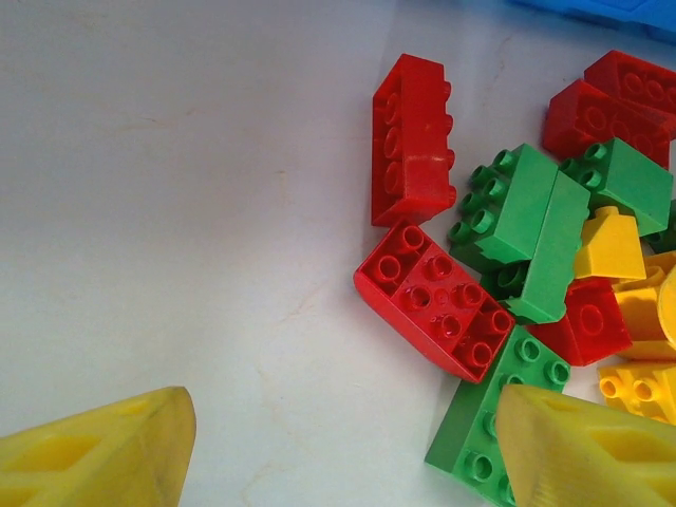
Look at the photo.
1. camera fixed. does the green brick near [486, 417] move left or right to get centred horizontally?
left
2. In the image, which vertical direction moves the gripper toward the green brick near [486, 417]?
down
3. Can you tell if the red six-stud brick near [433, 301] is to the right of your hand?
yes
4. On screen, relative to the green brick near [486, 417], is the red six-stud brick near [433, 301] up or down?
up
